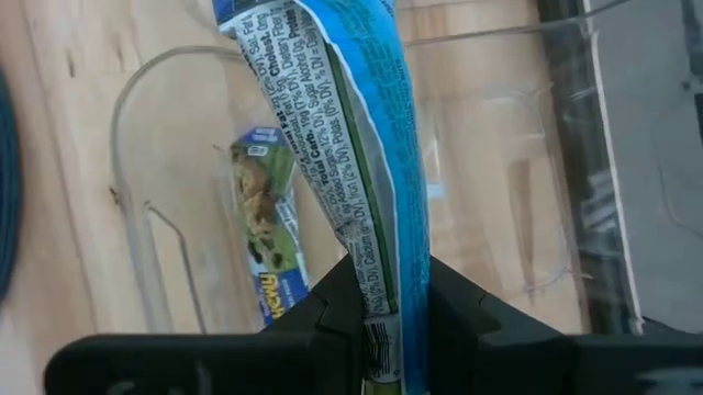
the point at (247, 270) range from camera: 22.1 cm
the blue bar near (352, 143) distance from lens: 7.1 cm
the point at (82, 19) distance to camera: 20.6 cm
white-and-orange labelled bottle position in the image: white-and-orange labelled bottle not found
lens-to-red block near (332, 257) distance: red block not visible
